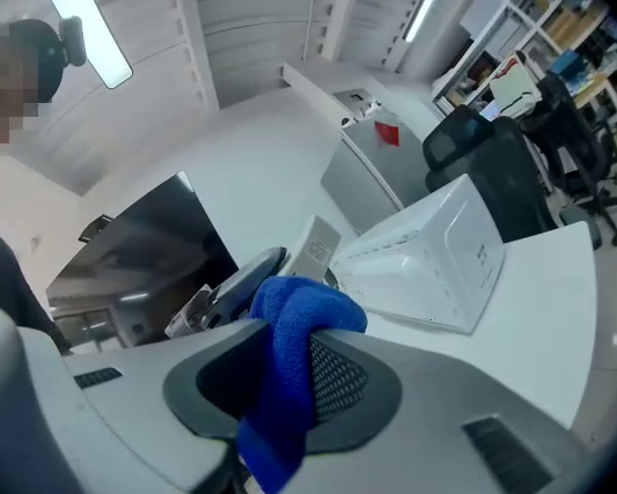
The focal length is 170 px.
cloth (x, y) ... 289,358
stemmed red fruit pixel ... Not visible.
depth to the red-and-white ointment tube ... Red-and-white ointment tube not found.
d(the spot at 375,216, the spot at 347,258) ... 0.603 m.
